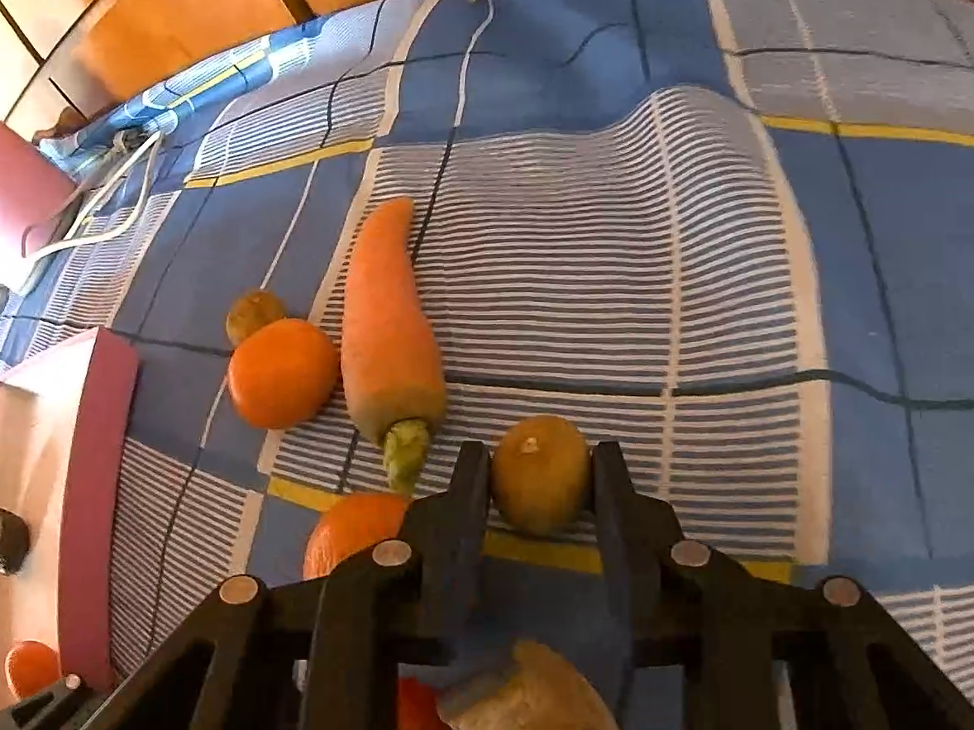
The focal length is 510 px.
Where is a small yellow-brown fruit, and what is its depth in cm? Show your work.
Position in the image: (542, 465)
Edges: (540, 415), (540, 535)
Apparent span = 535 - 415 = 120 px
Actual span ≈ 2.8 cm
Distance = focal length × actual span / apparent span = 510 × 2.8 / 120 = 11.9 cm
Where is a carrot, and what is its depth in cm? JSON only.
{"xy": [391, 354], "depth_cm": 13.4}
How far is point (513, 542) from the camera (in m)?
0.124
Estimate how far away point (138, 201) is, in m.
0.280
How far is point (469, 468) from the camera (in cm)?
10.5
